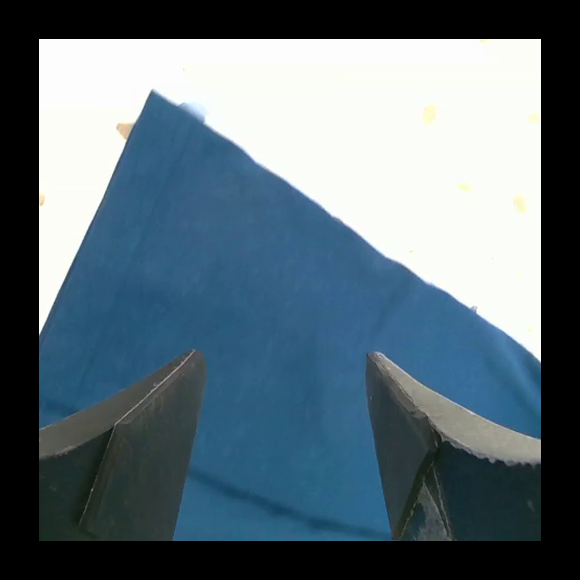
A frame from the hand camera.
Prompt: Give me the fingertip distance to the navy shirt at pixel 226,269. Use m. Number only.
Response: 0.115

